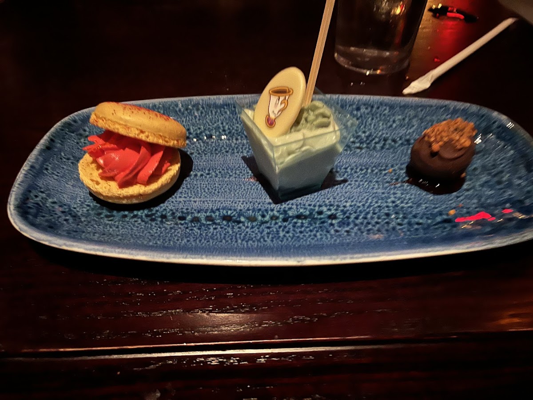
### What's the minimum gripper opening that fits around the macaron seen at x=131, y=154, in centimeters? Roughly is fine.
The macaron seen at x=131, y=154: about 6cm.

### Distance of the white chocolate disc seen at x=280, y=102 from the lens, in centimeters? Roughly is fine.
The white chocolate disc seen at x=280, y=102 sits about 24cm away.

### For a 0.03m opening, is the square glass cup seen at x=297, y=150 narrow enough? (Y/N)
N

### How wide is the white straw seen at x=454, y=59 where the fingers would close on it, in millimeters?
Maybe 6mm.

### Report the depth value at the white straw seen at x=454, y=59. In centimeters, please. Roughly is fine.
Roughly 36cm.

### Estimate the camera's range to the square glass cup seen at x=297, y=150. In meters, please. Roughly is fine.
About 0.23m.

